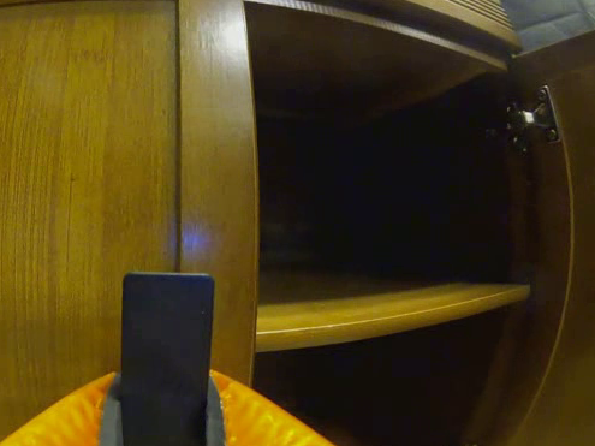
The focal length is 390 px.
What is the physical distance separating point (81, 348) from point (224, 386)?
68 mm

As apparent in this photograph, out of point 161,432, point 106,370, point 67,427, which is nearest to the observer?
point 67,427

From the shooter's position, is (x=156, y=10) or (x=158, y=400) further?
(x=156, y=10)

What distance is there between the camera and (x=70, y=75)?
14.0cm

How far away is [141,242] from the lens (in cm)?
15.3

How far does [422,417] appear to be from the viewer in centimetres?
37.9

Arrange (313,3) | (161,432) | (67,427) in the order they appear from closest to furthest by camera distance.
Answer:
(67,427) → (161,432) → (313,3)

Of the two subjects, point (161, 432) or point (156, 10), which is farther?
point (156, 10)

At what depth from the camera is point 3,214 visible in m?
0.128

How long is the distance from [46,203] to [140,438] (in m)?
0.115

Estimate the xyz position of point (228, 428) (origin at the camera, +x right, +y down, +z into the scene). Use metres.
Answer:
(-0.015, 0.070, 0.100)

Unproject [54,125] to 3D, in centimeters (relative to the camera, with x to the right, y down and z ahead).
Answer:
(-10.3, -4.9, 13.8)

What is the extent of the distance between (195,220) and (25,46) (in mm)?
127

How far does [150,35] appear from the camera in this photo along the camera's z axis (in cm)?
15.6

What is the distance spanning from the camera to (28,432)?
0.076 m

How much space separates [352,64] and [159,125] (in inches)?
8.29

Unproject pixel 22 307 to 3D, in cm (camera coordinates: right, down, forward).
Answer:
(-11.4, 4.5, 13.0)

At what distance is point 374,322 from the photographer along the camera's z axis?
0.222m

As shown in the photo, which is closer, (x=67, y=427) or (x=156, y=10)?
(x=67, y=427)

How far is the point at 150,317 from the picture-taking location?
0.383 ft

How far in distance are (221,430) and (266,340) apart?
0.094 metres

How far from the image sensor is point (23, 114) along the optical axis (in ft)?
0.430

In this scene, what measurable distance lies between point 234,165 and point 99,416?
0.129 meters
